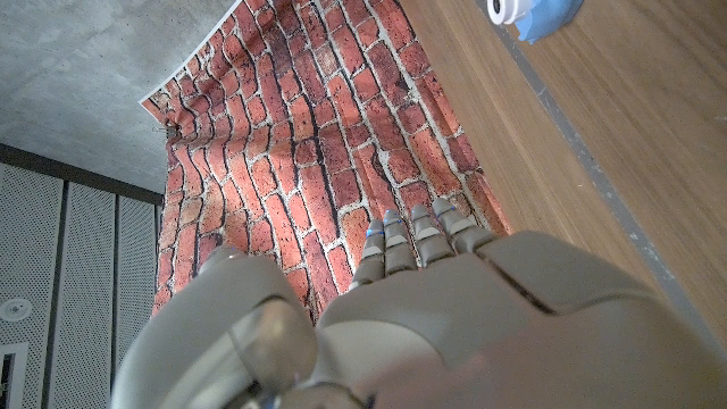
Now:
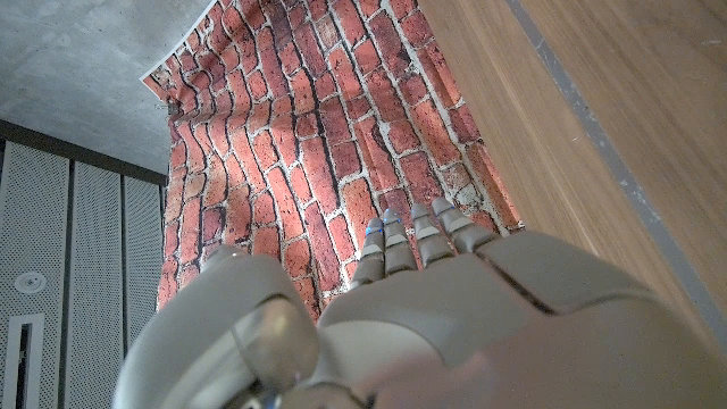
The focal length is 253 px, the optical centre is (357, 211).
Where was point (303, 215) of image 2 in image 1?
[302, 243]
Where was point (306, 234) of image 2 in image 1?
[304, 263]
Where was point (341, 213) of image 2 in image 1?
[340, 243]
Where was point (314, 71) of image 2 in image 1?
[313, 97]
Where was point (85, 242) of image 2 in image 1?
[76, 267]
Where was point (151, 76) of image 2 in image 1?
[150, 99]
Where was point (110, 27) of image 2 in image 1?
[111, 53]
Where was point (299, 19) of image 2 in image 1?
[299, 47]
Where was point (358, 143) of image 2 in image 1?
[357, 172]
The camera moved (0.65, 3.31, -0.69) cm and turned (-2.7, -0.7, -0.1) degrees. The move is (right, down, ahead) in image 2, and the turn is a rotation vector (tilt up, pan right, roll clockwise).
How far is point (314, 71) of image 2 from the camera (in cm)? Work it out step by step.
Same point in image 1: (313, 97)
Lens distortion: small, but non-square pixels can throw off triangulation
Depth by eye ≈ 75.8 cm
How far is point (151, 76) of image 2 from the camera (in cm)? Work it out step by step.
Same point in image 1: (150, 99)
Lens distortion: small, but non-square pixels can throw off triangulation
Depth by eye ≈ 96.1 cm
